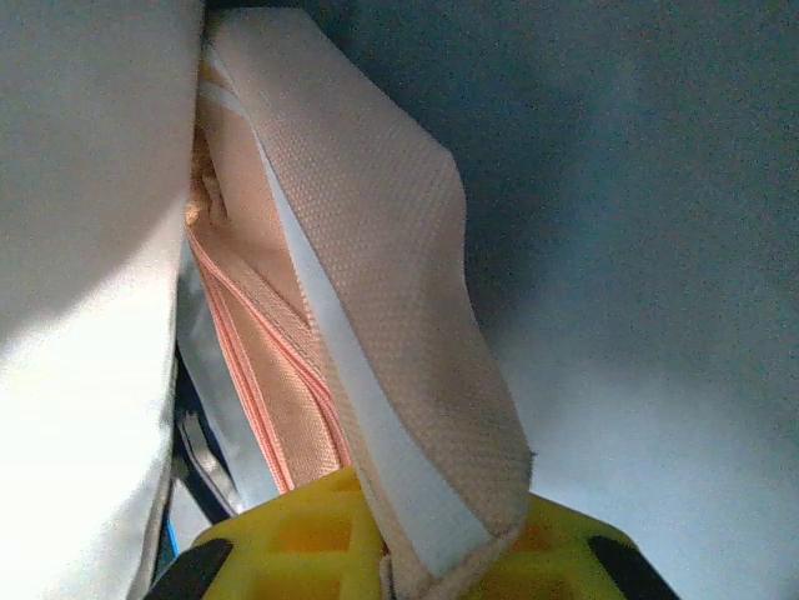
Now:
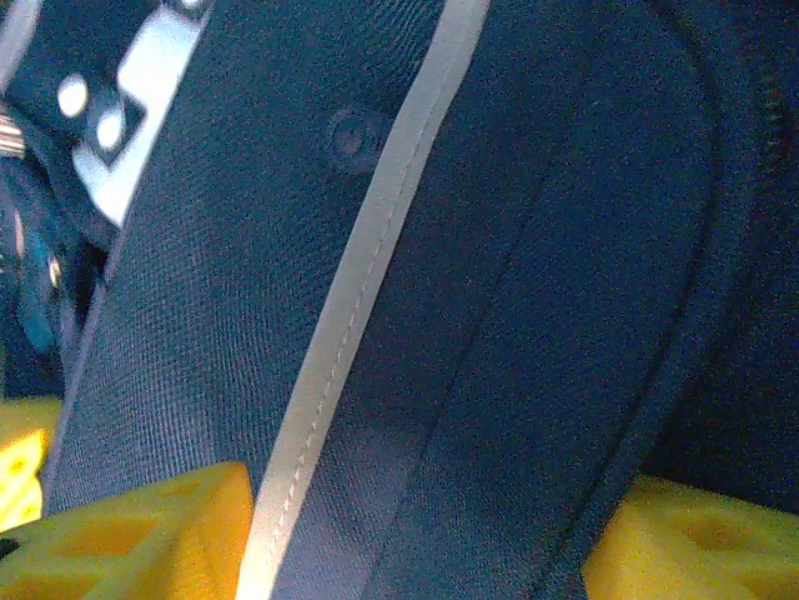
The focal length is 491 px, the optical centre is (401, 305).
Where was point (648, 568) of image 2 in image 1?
on the gripper
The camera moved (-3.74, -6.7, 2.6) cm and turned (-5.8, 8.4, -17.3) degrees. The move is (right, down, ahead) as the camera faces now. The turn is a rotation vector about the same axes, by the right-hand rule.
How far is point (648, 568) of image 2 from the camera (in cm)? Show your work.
Same point in image 1: it moves with the camera, so can't triangulate
Depth: about 6.3 cm
